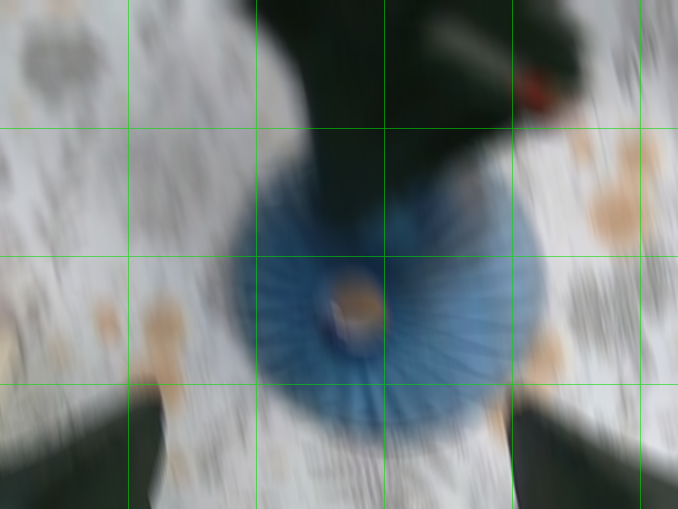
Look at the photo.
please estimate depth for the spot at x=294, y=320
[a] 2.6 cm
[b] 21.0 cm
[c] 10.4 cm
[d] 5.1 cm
b
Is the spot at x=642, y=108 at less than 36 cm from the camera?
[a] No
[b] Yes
a
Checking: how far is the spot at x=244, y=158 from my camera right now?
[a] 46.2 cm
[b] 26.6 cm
a
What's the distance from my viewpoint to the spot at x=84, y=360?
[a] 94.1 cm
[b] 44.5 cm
b
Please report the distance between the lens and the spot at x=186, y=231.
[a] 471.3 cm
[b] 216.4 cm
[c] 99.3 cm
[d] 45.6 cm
d
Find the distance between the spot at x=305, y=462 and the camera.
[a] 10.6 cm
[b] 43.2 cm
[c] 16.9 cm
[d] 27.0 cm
b
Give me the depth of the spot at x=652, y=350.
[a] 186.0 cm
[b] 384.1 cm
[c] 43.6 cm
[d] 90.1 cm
c
